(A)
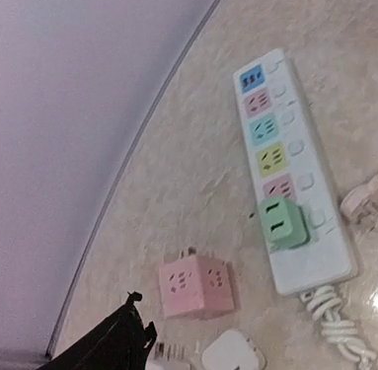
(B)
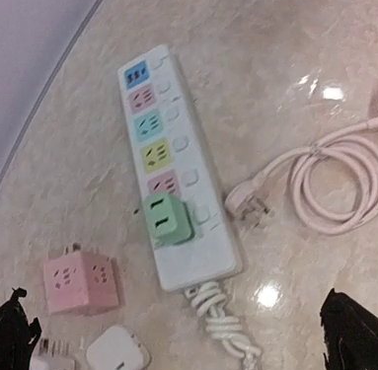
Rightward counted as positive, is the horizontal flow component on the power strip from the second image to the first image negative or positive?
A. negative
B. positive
B
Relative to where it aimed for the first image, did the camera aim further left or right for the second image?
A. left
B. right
B
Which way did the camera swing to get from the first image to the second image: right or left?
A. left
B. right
B
